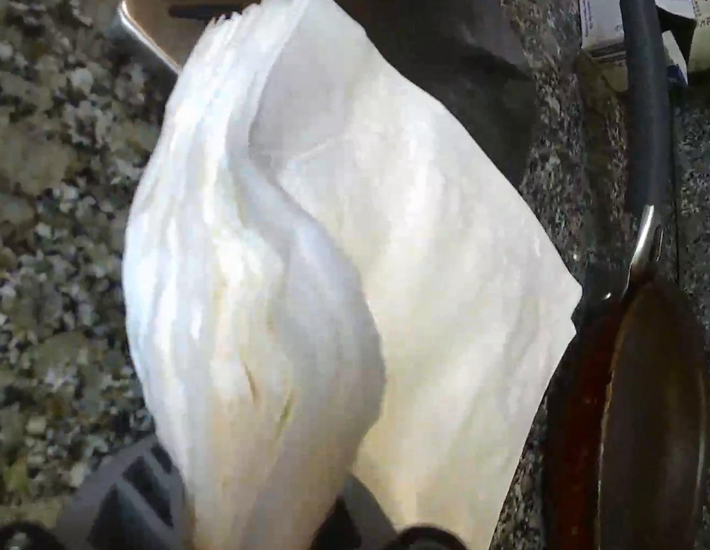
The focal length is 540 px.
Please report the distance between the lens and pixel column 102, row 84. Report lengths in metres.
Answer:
0.139 m
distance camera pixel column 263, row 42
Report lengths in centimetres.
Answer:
13.1 cm
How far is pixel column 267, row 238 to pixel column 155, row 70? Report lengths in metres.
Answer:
0.080 m
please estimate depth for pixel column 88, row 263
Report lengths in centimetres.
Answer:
13.1 cm
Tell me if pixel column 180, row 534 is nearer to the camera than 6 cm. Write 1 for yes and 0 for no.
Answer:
0
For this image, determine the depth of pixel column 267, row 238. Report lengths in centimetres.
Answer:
10.4 cm
